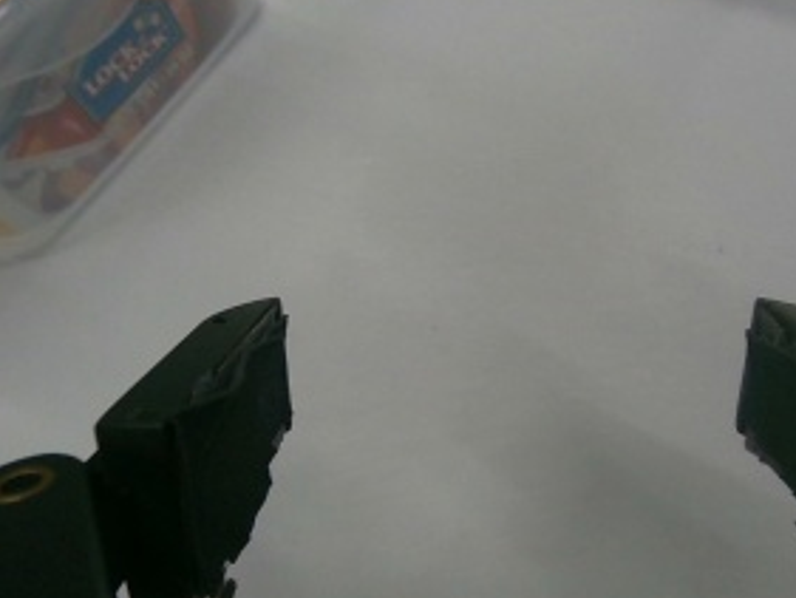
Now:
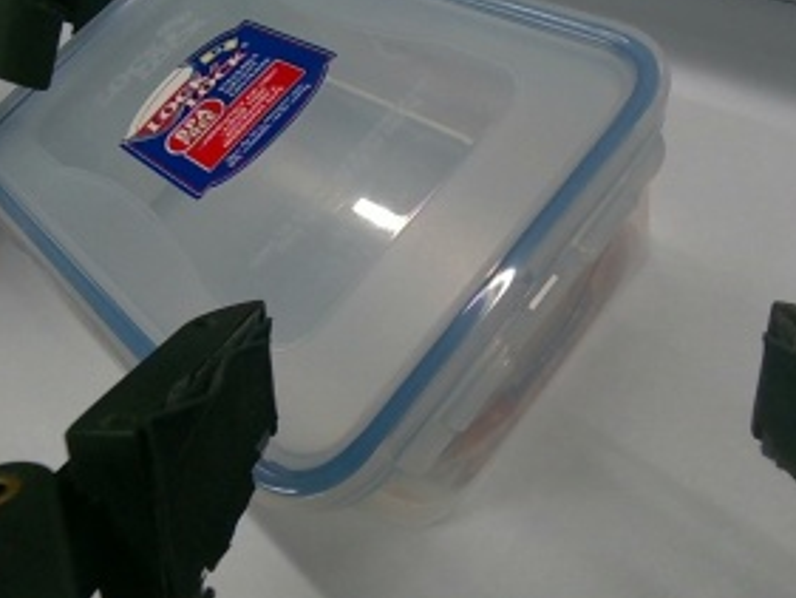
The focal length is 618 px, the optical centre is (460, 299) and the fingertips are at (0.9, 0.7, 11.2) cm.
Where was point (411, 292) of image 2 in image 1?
out of view
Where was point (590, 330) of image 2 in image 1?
[205, 79]
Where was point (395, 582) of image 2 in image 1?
out of view
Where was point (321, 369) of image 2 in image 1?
out of view
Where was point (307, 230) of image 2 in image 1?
out of view
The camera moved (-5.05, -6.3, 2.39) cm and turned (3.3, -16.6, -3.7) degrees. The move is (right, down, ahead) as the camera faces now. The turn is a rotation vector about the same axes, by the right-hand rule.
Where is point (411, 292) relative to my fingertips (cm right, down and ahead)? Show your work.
In image 1: out of view, so can't triangulate
Depth ≈ 12.1 cm
Right of the camera = (x - centre x) * depth / focal length = (411 - 460) * 12.1 / 618 = -1.0 cm
Down from the camera = (y - centre y) * depth / focal length = (292 - 299) * 12.1 / 618 = -0.1 cm
Offset = (right, down, depth) - fingertips = (-1.0, -0.1, 12.1) - (0.9, 0.7, 11.2) = (-1.9, -0.8, 0.9) cm
Would the fingertips close on that exact spot? maybe
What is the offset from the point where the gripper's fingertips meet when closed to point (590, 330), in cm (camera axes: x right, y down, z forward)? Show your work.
In image 1: (205, 79)
Lens distortion: small
With the camera's turn undone = (205, 79) rotated by (-3.3, 16.6, 3.7) degrees = (412, 123)
Shift in y = 123 - 330 = -207 px
Pixels from centre = 123 - 299 = -176 px
Depth = (focal length * move down - pixels from centre * move ahead) / shift = (618 * (-6.3) - (-176) * 2.39) / (-207) = (-3893.4 - (-420.64)) / (-207) = -3472.76 / (-207) = 16.8 cm
Right of the camera = (x - centre x) * depth / focal length = (590 - 460) * 16.8 / 618 = 3.5 cm
Down from the camera = (y - centre y) * depth / focal length = (330 - 299) * 16.8 / 618 = 0.8 cm
Offset = (right, down, depth) - fingertips = (3.5, 0.8, 16.8) - (0.9, 0.7, 11.2) = (2.6, 0.1, 5.6) cm
Would the fingertips close on that exact spot? no
